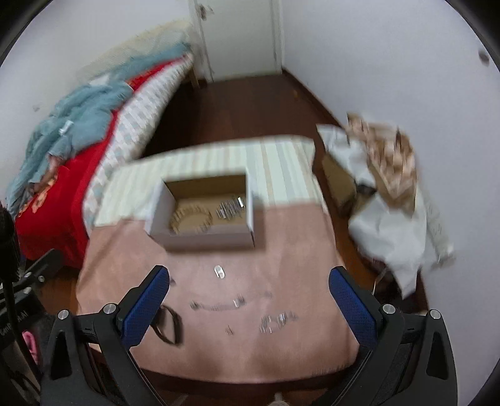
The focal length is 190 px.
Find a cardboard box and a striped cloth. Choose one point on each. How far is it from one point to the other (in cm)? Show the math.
Cardboard box: pixel (205, 193), depth ≈ 40.0 cm
Striped cloth: pixel (278, 164), depth ≈ 44.9 cm
Offset in the image plane ≈ 17.9 cm
Depth offset = 44.9 - 40.0 = 4.9 cm
Straight-line distance = √(offset in the image plane² + depth offset²) = √(17.9² + 4.9²) = 18.6 cm
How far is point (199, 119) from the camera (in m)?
1.444
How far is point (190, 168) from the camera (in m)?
0.470
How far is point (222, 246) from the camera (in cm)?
34.0
